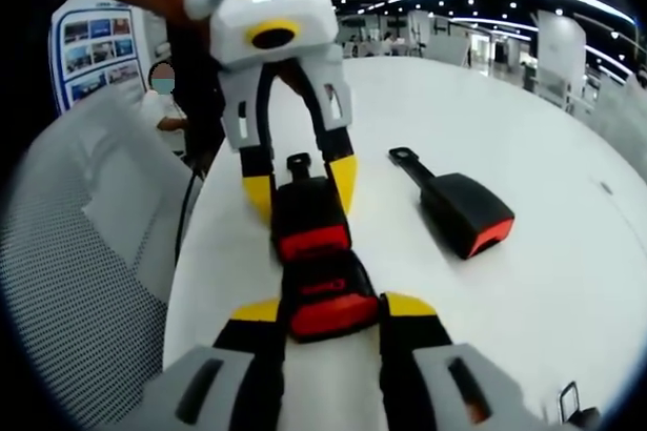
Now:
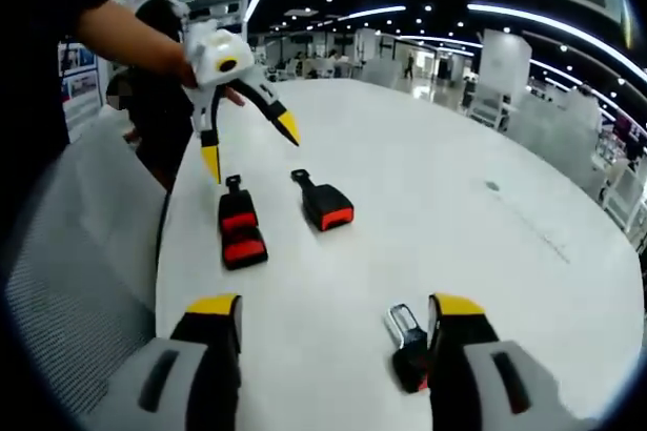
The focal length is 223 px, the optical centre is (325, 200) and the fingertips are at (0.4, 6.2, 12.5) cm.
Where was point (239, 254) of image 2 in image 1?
[322, 326]
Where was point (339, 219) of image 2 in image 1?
[494, 236]
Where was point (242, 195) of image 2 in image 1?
[318, 185]
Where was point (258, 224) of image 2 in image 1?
[351, 245]
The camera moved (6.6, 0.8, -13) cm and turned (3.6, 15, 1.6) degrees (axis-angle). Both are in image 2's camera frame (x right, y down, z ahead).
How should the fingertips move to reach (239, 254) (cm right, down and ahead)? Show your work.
In image 1: (322, 326)
Lens distortion: noticeable, but triangulation still works here
Without the rotation = (322, 326) rotated by (-3.6, -15, -1.6) degrees = (265, 351)
Parallax in y = 351 - 254 = 97 px
Pixels from centre = 351 - 200 = 151 px
Depth = (focal length · move down - pixels from centre · move ahead) / parallax = (223 · 0.8 - 151 · (-13)) / 97 = (178.4 - (-1963)) / 97 = 2141.4 / 97 = 22.1 cm
Right of the camera ≈ -9.2 cm
Down from the camera ≈ 5.8 cm
Offset = (right, down, depth) - fingertips = (-9.2, 5.8, 22.1) - (0.4, 6.2, 12.5) = (-9.6, -0.4, 9.6) cm
Between the fingers? no
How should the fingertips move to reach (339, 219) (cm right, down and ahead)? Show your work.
In image 1: (494, 236)
Lens distortion: too large to triangulate
Depth by eye ≈ 27.6 cm
Right of the camera = (x - centre x) · depth / focal length = (339 - 325) · 27.6 / 223 = 1.7 cm
Down from the camera = (y - centre y) · depth / focal length = (219 - 200) · 27.6 / 223 = 2.4 cm
Offset = (right, down, depth) - fingertips = (1.7, 2.4, 27.6) - (0.4, 6.2, 12.5) = (1.3, -3.8, 15.1) cm
Between the fingers? no
